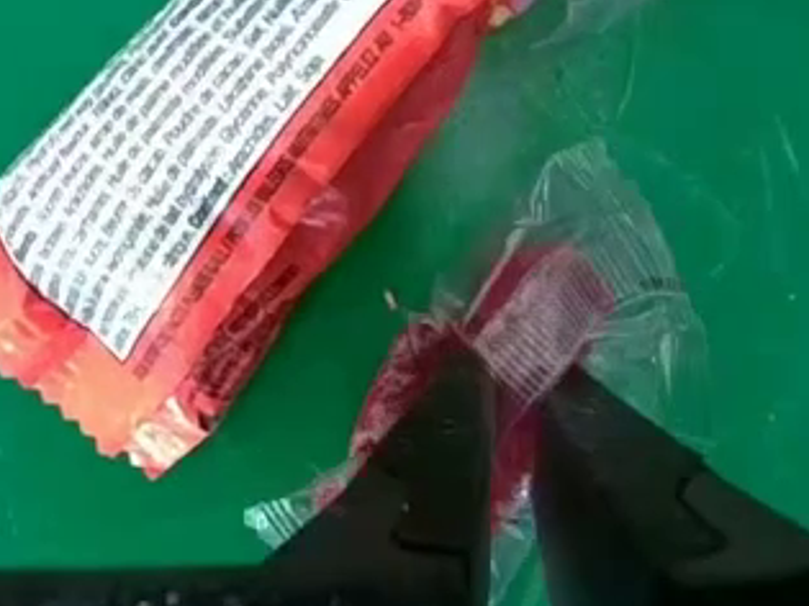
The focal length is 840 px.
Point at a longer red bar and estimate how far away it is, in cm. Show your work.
Pixel: (237, 114)
Edge pixels: (162, 10), (396, 187)
Size in pixels = √((396 − 162)² + (187 − 10)²) = 293 px
Actual size ≈ 3.2 cm
Depth = focal length × actual size ÷ size in pixels = 840 × 3.2 ÷ 293 = 9.2 cm
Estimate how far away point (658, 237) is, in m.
0.112
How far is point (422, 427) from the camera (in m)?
0.083
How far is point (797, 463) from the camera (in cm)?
11.9
